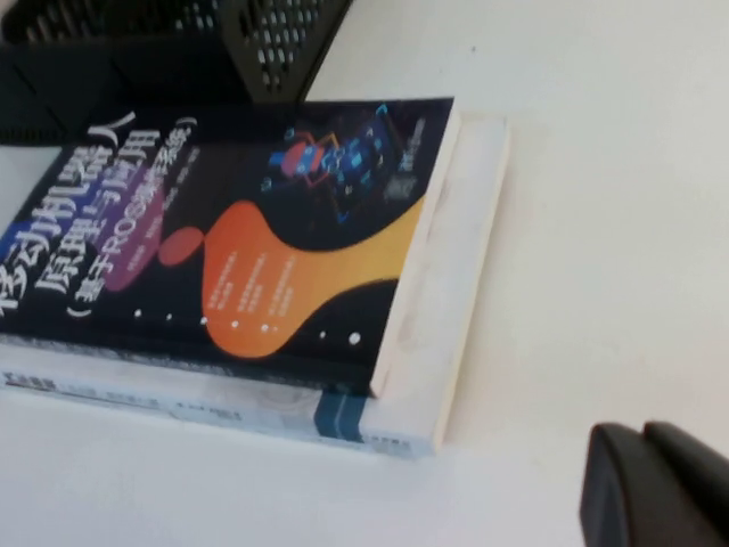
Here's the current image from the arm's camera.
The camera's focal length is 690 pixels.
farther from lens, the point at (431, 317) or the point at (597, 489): The point at (431, 317)
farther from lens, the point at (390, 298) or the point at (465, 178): The point at (465, 178)
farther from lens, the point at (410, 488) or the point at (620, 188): The point at (620, 188)
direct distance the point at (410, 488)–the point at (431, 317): 7.4 cm
